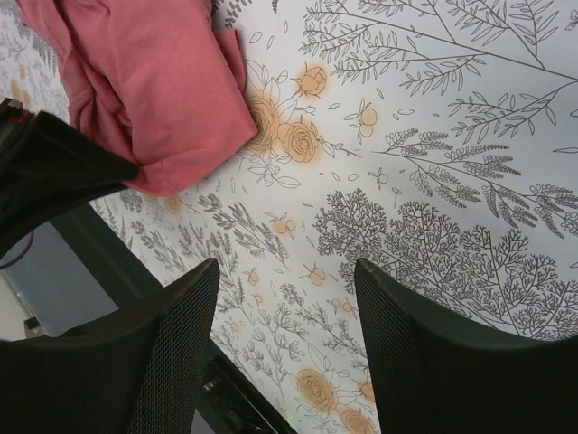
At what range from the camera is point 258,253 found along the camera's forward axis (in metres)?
0.295

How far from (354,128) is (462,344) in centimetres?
16.9

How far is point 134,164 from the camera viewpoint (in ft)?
0.988

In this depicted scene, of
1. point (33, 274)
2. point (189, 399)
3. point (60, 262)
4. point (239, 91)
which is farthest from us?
point (33, 274)

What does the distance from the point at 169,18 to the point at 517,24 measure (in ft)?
0.684

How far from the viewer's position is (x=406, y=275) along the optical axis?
0.712 feet

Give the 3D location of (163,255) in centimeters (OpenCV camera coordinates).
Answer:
(-13.8, 3.8, 39.0)

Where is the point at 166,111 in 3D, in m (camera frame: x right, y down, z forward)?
(-0.094, -0.083, 0.270)

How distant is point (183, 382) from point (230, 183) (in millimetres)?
208

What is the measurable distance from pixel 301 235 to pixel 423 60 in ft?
0.448

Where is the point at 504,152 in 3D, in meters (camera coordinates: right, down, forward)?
(0.103, -0.033, 0.168)

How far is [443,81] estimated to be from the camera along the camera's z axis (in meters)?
0.176

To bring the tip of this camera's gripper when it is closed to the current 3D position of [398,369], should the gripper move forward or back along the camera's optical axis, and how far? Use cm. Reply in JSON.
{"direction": "back", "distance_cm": 6.0}

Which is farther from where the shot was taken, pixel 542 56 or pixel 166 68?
pixel 166 68

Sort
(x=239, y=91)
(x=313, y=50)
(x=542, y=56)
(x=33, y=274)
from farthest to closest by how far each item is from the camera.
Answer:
(x=33, y=274) > (x=239, y=91) > (x=313, y=50) > (x=542, y=56)

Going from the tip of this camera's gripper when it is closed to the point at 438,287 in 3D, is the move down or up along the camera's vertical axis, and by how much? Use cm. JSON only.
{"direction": "down", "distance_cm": 2.0}

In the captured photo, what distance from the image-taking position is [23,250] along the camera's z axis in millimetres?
755

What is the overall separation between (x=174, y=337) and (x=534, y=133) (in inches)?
6.74

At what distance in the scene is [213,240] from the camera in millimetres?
328

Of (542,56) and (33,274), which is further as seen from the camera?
(33,274)

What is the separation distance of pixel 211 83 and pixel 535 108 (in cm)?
19.0

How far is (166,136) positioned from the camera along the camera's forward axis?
0.924ft

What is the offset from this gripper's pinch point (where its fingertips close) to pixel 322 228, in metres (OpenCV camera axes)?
(0.025, -0.014, 0.098)

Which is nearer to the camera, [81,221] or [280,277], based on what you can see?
[280,277]

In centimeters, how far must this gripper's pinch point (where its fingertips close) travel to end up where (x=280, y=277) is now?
13.9

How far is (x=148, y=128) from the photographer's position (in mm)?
281

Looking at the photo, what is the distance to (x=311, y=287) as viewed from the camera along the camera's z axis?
26.8 centimetres
